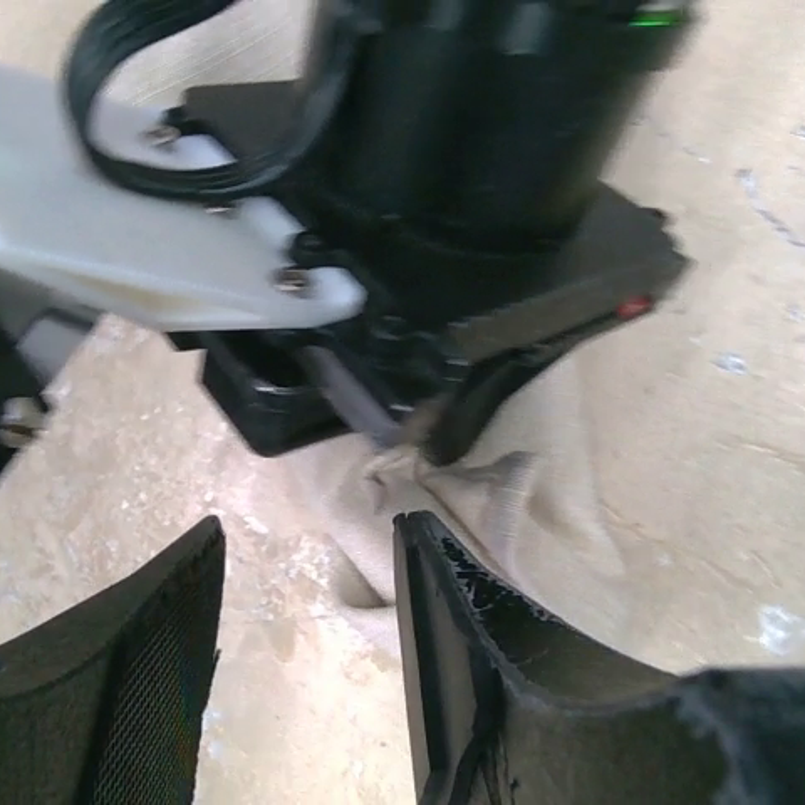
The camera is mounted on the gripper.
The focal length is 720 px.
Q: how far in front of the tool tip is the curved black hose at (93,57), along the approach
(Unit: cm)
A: 1.6cm.
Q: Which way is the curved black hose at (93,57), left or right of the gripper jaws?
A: Left.
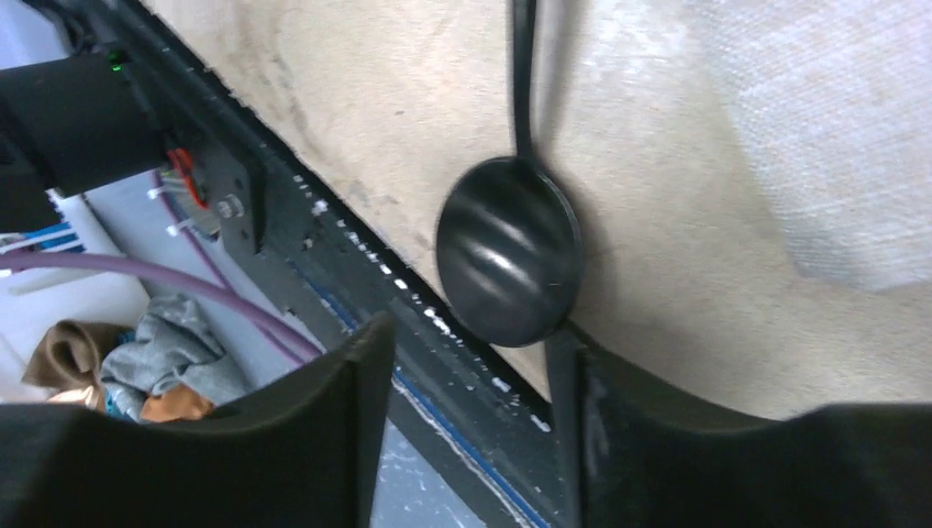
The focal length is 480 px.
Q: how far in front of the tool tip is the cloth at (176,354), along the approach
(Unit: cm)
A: 14.0cm.
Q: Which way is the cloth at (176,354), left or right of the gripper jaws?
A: Left.
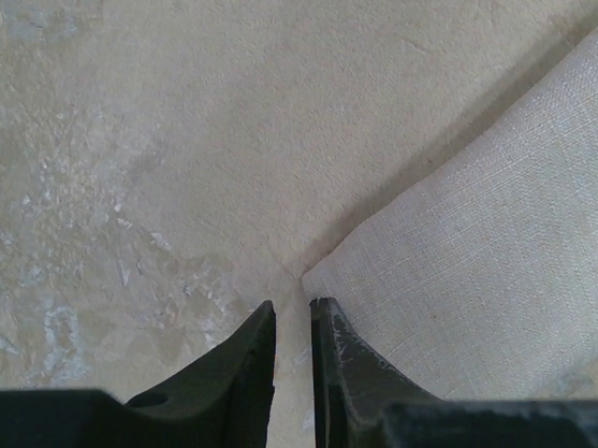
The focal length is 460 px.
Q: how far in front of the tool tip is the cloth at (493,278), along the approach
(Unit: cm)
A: 0.8cm.
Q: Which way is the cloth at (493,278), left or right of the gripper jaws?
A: Right.
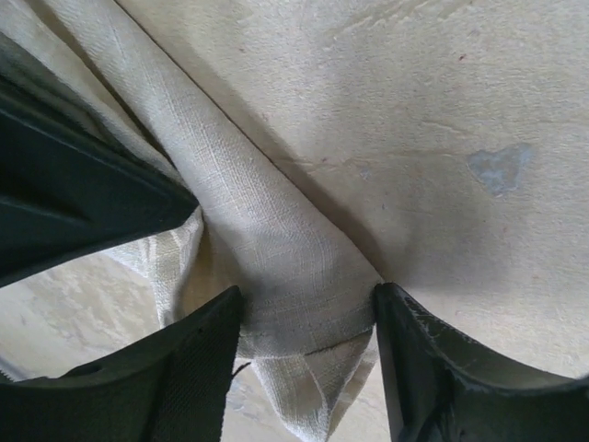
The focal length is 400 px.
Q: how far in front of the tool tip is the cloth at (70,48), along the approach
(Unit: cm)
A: 5.0cm.
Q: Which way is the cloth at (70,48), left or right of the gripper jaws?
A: Left.
